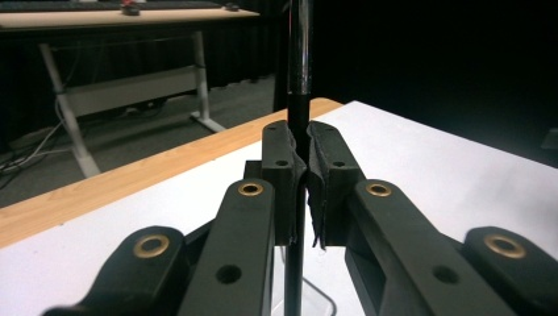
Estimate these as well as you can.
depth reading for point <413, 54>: 95.7 centimetres
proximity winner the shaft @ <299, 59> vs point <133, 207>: the shaft @ <299, 59>
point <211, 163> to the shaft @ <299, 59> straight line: 35.2 centimetres
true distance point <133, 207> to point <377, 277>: 33.4 centimetres
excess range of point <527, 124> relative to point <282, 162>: 66.5 centimetres
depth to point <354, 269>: 8.0 centimetres
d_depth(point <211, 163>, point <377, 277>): 35.7 centimetres
